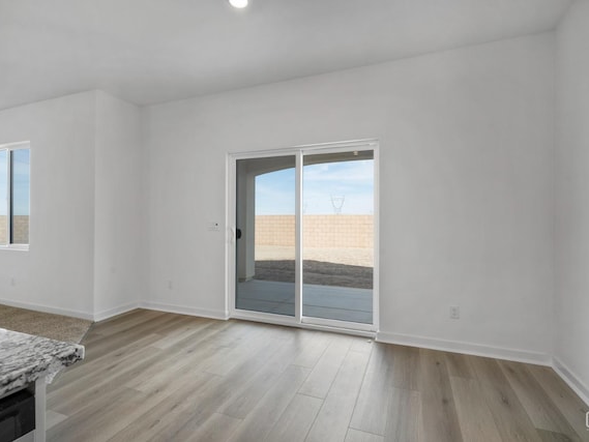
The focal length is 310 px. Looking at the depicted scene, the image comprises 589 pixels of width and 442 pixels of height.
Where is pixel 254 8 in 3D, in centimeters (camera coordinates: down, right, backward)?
(-162, -31, -235)

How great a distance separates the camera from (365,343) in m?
3.08

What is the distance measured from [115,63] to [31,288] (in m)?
3.20

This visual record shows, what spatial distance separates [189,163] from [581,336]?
4192mm

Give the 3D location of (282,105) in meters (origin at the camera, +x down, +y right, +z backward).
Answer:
(-1.34, -0.15, -3.57)

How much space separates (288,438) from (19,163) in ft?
17.5

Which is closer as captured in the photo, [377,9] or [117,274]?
[377,9]

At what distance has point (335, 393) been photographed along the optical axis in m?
2.19

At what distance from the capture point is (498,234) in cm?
276

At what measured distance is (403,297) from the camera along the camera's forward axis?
3.06 metres

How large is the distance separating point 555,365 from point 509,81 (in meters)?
2.44

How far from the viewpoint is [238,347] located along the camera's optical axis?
2979mm

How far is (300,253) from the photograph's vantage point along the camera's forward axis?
141 inches

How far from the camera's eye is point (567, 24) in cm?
238

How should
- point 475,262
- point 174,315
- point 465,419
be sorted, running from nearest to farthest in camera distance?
point 465,419
point 475,262
point 174,315

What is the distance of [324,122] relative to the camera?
3382mm

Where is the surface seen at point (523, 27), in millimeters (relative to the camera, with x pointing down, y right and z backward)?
(-1611, 1902, -2568)

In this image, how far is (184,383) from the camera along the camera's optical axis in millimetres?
2312

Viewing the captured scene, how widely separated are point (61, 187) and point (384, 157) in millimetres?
3967

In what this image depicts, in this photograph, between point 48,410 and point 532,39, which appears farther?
point 532,39

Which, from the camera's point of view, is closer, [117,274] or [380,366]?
[380,366]

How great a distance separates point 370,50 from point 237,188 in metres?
2.13

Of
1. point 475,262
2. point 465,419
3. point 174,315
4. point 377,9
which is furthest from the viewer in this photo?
point 174,315
